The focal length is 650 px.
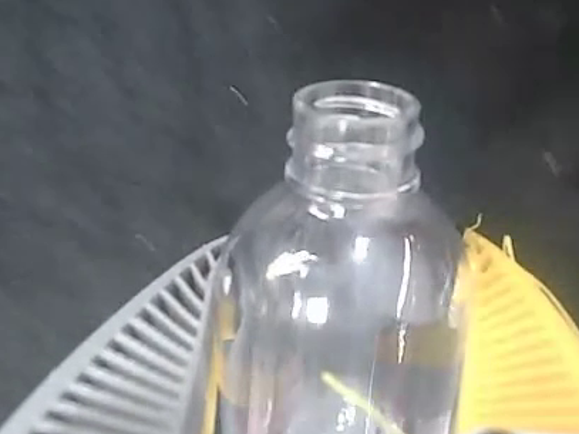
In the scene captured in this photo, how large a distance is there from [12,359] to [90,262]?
4.3 cm

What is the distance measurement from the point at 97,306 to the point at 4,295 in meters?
0.03

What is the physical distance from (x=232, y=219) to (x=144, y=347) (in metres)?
0.07

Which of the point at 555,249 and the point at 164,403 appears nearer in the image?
the point at 164,403

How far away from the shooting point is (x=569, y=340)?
0.327 ft

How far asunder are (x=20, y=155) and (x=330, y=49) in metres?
0.08

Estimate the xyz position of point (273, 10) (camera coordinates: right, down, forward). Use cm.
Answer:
(-0.4, -4.6, 14.1)

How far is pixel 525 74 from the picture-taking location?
0.474 ft

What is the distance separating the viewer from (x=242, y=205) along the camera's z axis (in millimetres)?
166

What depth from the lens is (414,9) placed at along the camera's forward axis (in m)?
0.14

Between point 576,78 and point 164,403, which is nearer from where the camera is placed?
point 164,403

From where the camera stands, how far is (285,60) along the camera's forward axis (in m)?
0.15

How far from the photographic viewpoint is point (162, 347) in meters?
0.10

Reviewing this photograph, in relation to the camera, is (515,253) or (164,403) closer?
(164,403)

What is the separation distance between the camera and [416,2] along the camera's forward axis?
13.8 cm

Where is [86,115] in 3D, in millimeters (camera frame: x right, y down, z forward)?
(-49, -24, 157)

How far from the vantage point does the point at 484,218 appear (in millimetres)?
163

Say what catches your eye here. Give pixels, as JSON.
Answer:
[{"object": "clear bottle", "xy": [344, 315]}]
